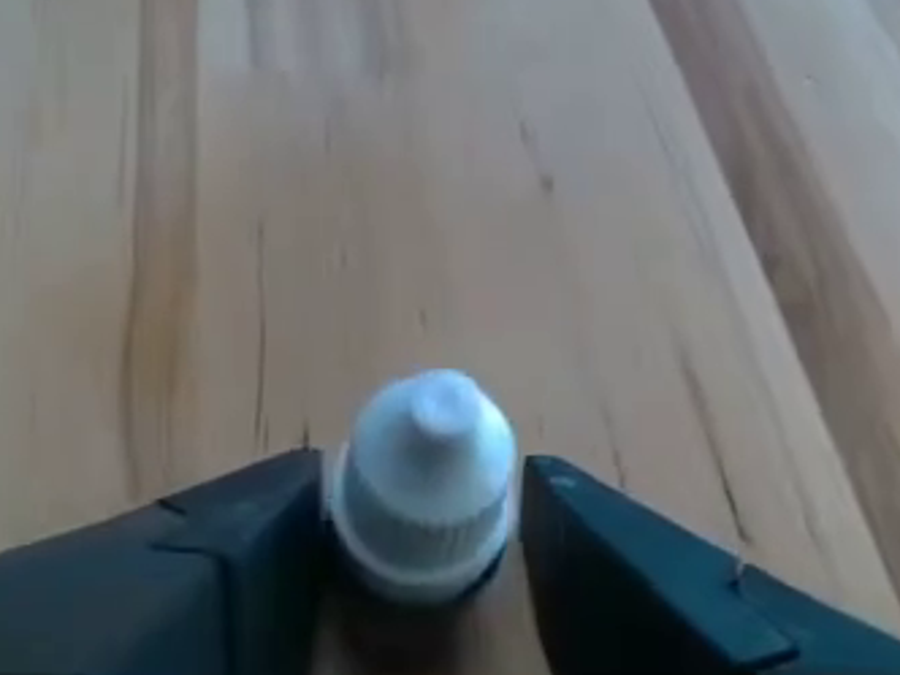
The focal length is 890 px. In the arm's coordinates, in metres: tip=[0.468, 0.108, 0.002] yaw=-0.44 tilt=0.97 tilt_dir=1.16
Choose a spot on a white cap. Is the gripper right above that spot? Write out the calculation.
White cap: pixel (421, 486)
Going straight down, the gripper lands at: (434, 518)
Offset right in the picture: about -0.004 m
Offset up in the picture: about -0.016 m (measured in the arm's xy plane; from this camera angle, the point appears above the landing spot)
Picture right, in the arm's axes = (cos(yaw), sin(yaw)) = (cos(-0.44), sin(-0.44)) = (0.905, -0.426)
Picture up, in the arm's axes = (-sin(yaw), cos(yaw)) = (0.426, 0.905)
Move = offset right * picture right + offset up * picture up = -0.004 * (0.905, -0.426) + (-0.016) * (0.426, 0.905) = (-0.010, -0.013) m
Target = tip + move = (0.468, 0.108) + (-0.010, -0.013) = (0.458, 0.095) m
Distance to move = sqrt((-0.010)^2 + (-0.013)^2) = 0.016 m
Lined up (within 0.02 m)? 0.016 < 0.02, so yes
